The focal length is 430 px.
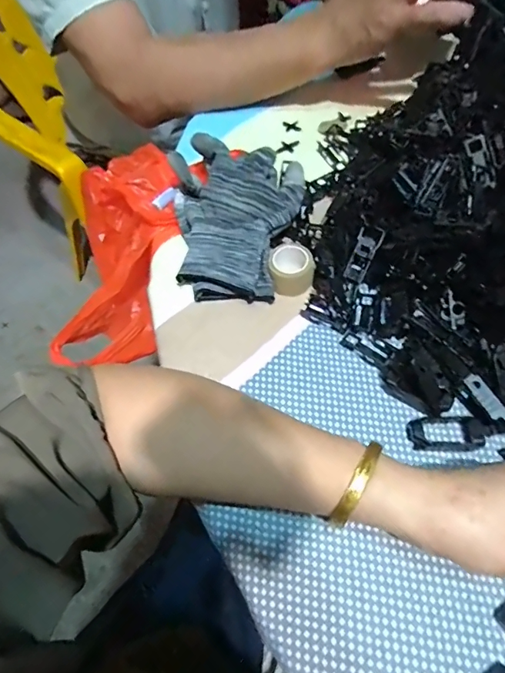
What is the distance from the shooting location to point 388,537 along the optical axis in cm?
27.2

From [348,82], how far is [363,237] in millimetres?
305

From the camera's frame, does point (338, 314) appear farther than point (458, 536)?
Yes

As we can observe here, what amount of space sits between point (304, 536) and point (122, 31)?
1.787 ft

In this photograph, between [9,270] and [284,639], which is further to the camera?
[9,270]

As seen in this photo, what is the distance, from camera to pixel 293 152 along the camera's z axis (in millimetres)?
460

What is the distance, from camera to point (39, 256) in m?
1.486

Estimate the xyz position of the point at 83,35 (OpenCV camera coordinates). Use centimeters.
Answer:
(-19.6, -34.9, 49.8)

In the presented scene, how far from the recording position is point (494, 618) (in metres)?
0.248

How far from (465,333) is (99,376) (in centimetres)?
26.4

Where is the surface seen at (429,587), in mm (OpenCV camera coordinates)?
(106, 150, 257)

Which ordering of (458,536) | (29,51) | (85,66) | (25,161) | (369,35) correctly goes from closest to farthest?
(458,536)
(369,35)
(85,66)
(29,51)
(25,161)

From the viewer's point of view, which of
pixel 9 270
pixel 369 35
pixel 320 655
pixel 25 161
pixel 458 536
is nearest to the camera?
pixel 458 536

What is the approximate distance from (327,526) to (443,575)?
73 mm

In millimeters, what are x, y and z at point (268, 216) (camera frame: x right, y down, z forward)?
(13, -99, 356)

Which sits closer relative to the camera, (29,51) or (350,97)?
(350,97)

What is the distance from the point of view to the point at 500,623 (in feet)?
0.812

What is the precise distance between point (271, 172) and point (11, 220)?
146.1 cm

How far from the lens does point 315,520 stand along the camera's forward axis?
0.278 m

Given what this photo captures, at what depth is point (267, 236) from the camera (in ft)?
1.172

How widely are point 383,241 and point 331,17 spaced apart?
0.251m

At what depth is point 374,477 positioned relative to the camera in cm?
23.4

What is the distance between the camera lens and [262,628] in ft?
0.825
